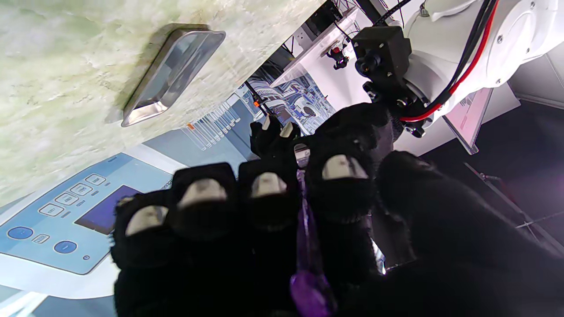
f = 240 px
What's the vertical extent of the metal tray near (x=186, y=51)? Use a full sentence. In this pose, the height of the metal tray near (x=186, y=51) is 21 mm.
